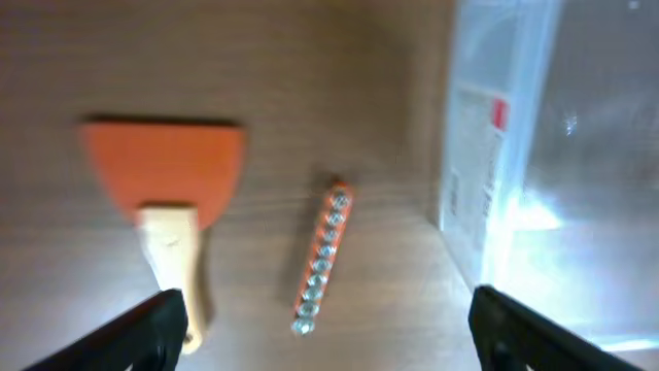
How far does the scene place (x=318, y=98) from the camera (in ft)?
0.698

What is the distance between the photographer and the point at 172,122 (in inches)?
8.42

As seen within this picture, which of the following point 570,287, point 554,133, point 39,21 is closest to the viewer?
point 39,21

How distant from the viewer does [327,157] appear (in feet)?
0.747

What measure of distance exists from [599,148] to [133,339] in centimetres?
29.0

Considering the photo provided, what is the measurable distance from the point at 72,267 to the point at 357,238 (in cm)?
21.7

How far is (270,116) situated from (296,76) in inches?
1.19

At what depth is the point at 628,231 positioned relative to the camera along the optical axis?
0.262 metres

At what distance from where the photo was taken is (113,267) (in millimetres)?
253

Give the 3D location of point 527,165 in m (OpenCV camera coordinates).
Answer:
(0.140, -0.015, 0.237)

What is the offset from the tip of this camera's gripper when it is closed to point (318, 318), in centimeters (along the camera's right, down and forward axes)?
(-0.9, 7.8, 18.5)

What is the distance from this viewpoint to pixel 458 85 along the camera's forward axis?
213 millimetres

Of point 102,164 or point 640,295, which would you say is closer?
point 102,164

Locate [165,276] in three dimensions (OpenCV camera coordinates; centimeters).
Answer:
(-11.9, 6.5, 23.9)

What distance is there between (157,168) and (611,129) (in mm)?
309

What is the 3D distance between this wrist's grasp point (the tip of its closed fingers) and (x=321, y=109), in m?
0.146

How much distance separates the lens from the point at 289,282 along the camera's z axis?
265 mm

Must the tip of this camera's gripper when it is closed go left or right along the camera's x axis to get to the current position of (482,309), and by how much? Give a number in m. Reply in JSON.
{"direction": "right", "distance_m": 0.041}

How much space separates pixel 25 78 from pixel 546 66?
32.3 centimetres

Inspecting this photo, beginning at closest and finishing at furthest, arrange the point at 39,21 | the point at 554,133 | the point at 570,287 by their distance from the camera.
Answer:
the point at 39,21
the point at 554,133
the point at 570,287

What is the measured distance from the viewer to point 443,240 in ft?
0.843

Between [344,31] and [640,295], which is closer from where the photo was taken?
[344,31]

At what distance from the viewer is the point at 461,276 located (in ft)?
0.888

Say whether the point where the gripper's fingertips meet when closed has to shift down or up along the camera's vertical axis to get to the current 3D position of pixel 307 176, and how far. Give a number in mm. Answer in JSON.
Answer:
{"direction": "up", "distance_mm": 40}

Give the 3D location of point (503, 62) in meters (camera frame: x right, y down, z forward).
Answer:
(0.109, -0.078, 0.209)

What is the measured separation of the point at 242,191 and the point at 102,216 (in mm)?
103
